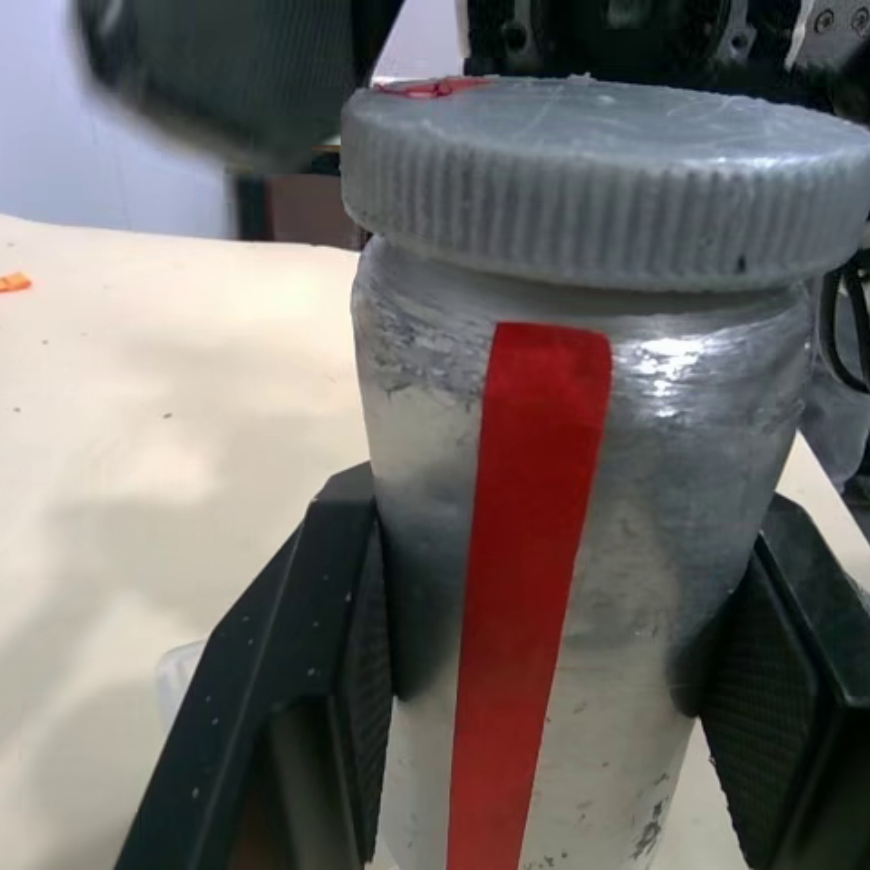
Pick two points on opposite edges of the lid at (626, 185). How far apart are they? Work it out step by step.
Real size ≈ 4.5 cm
Opposite edges: (343, 154), (867, 213)
Apparent size = √((867 − 343)² + (213 − 154)²) = 527 px
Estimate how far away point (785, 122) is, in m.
0.065
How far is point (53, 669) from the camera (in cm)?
25.6
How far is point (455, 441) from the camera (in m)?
0.061
